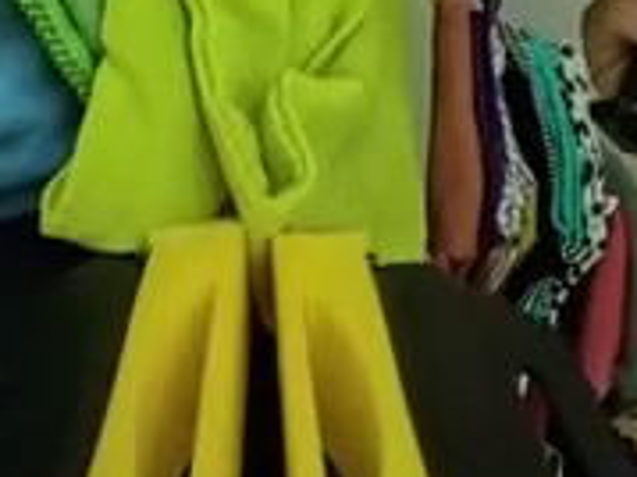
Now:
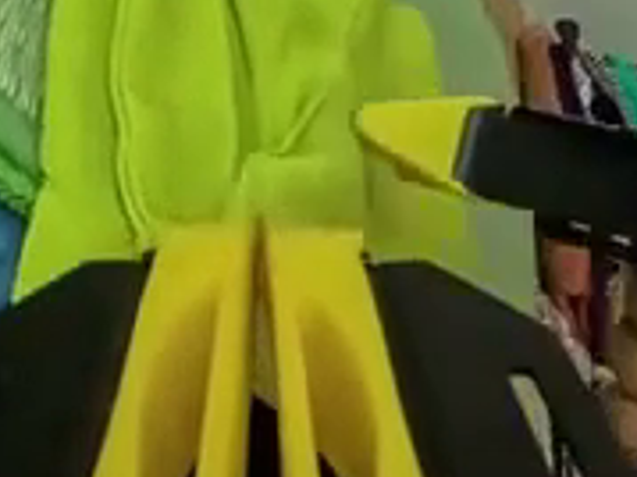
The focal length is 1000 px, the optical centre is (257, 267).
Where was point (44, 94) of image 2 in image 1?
out of view
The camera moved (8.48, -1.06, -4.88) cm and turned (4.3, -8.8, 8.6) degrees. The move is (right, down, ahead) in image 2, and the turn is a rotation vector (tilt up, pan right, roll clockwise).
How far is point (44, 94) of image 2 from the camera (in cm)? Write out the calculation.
Match in image 1: out of view, so can't triangulate
Depth by eye ≈ 44.7 cm
